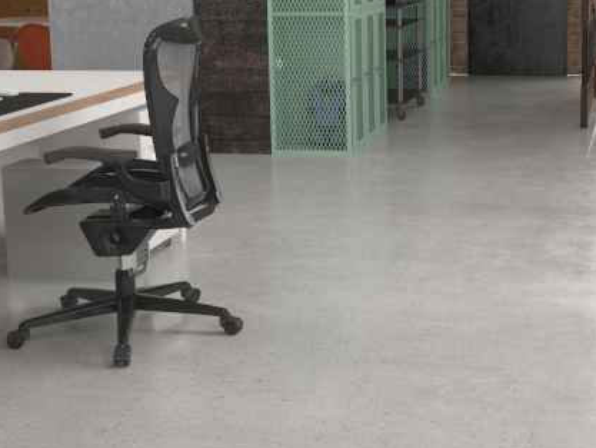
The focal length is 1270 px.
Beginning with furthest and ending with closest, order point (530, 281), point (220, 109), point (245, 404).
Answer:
1. point (220, 109)
2. point (530, 281)
3. point (245, 404)

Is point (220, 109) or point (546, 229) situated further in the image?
point (220, 109)

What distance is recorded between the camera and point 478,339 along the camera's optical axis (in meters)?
4.23

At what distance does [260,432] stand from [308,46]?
200 inches

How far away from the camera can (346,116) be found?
793 cm

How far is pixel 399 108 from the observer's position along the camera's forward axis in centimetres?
949

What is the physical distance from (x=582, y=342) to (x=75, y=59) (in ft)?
16.4

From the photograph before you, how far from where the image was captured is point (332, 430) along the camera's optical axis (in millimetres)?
3503

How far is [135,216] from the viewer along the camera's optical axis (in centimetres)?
427

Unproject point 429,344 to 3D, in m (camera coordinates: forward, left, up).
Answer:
(4.21, -0.44, -0.40)

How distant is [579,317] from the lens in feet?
14.6

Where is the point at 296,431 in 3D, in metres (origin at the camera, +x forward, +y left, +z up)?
(3.50, 0.00, -0.57)

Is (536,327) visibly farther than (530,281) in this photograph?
No

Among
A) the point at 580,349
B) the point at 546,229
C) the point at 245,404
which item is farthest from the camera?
the point at 546,229

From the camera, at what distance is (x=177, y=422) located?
142 inches

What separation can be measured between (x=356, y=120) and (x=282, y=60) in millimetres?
652

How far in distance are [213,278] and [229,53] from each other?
125 inches

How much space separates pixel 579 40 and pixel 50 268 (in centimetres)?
831

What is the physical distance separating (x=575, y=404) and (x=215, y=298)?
167 centimetres

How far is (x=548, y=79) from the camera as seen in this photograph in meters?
12.1

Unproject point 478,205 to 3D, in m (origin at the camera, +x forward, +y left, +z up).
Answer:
(6.38, -0.91, 0.09)

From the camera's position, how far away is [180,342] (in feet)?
14.2

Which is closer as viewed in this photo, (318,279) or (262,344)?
(262,344)
